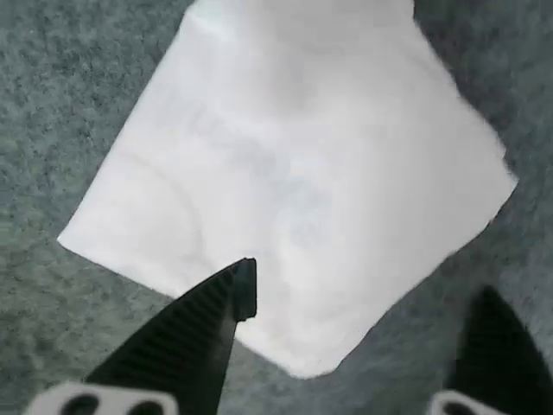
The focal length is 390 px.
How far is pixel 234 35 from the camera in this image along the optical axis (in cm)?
17.1

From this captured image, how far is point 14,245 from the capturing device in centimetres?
21.7

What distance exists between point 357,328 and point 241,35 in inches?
6.63

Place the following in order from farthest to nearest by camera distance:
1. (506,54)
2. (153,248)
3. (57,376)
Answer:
(57,376)
(153,248)
(506,54)

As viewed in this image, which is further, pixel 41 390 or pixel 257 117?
pixel 41 390

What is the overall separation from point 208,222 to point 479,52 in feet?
0.49

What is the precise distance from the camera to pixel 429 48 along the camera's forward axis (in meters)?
0.17

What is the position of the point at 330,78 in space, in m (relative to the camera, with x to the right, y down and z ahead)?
(0.020, -0.058, 0.174)

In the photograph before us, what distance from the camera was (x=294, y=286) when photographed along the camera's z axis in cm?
21.8

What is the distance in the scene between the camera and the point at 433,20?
0.17 meters

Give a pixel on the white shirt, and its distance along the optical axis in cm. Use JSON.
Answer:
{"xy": [294, 191], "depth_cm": 19.5}

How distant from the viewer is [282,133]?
184 millimetres

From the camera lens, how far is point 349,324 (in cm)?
22.8

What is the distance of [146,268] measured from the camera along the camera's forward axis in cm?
21.9

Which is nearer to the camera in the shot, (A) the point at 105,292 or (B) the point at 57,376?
(A) the point at 105,292

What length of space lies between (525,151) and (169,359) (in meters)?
0.18

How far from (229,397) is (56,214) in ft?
0.51

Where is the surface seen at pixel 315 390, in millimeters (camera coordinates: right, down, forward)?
(20, 117, 250)
